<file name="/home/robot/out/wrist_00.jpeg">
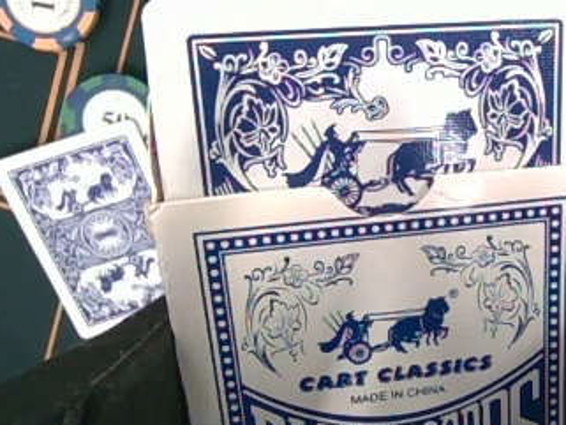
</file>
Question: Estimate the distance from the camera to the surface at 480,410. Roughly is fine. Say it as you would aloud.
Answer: five inches

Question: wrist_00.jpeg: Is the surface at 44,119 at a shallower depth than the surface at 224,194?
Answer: no

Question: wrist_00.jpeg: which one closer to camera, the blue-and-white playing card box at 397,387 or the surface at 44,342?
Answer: the blue-and-white playing card box at 397,387

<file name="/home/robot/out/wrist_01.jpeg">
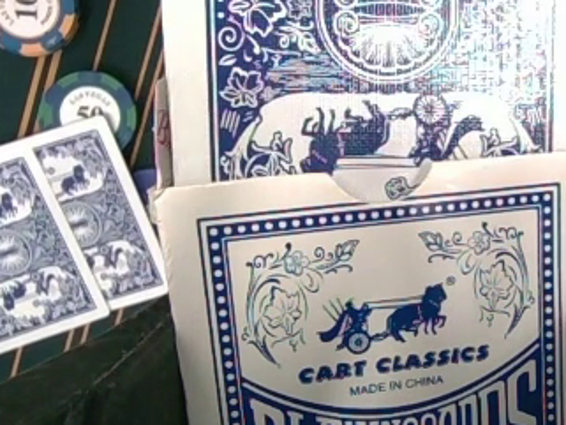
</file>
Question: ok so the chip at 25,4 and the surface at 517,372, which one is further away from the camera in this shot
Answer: the chip at 25,4

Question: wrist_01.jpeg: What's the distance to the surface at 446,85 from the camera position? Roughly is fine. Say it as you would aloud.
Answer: four inches

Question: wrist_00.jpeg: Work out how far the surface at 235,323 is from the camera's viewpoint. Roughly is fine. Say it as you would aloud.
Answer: five inches

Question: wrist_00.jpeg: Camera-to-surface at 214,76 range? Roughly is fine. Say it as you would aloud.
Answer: four inches

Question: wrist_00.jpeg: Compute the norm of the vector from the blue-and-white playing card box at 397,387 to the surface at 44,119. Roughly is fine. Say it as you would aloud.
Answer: ten inches

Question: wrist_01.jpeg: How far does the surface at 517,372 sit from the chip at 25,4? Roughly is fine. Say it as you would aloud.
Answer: eleven inches

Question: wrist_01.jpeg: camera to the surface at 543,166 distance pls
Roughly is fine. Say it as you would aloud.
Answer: four inches

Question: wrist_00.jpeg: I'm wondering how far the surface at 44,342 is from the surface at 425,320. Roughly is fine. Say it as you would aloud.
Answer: eleven inches

